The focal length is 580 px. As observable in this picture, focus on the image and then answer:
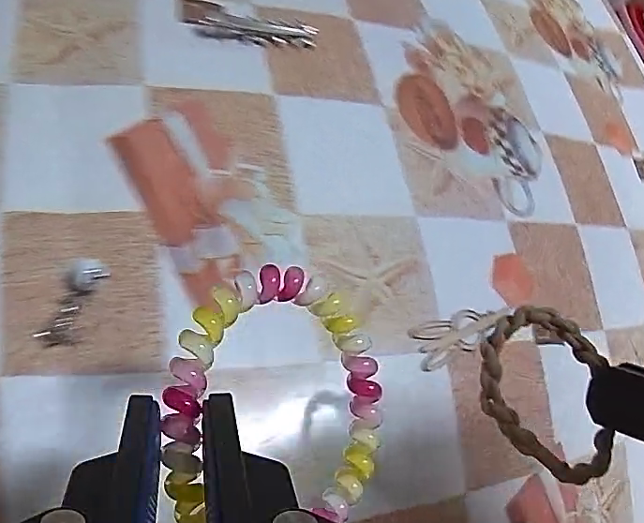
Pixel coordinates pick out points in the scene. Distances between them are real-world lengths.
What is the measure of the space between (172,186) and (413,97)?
15.7cm

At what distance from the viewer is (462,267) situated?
28.6 cm

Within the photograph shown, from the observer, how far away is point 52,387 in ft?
0.609

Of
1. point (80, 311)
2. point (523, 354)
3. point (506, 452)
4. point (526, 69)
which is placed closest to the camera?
point (80, 311)

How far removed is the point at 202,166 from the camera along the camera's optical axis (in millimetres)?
246

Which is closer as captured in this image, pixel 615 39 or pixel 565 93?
pixel 565 93

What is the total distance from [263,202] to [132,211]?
5.8 centimetres

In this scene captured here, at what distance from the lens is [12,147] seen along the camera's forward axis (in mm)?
212

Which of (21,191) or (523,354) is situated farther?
(523,354)

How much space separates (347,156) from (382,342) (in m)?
0.093

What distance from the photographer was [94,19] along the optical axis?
0.254m

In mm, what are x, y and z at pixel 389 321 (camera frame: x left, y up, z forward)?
(-30, -26, 256)

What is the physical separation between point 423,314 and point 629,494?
0.177 meters

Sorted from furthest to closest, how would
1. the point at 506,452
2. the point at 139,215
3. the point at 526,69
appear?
the point at 526,69 > the point at 506,452 > the point at 139,215

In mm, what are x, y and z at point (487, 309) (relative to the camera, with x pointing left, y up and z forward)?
(-84, -24, 283)

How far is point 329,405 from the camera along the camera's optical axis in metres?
0.229

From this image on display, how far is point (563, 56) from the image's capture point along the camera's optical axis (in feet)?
1.386

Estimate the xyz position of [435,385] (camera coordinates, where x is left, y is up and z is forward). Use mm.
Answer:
(-52, -55, 254)

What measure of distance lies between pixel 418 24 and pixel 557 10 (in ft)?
0.637

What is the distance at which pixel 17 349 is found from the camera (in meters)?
0.185

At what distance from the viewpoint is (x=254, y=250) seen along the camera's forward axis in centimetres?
24.1

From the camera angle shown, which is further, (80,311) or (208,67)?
(208,67)

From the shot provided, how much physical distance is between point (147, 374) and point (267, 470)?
11.8cm
